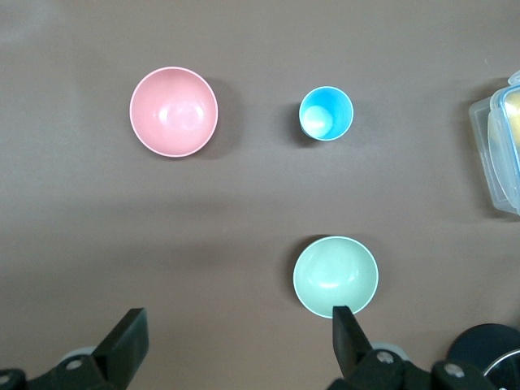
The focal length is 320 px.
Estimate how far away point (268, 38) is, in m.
0.51
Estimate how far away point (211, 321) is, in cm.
55.8
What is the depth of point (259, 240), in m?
0.54
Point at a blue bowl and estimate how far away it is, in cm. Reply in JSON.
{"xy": [326, 109], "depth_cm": 51.7}
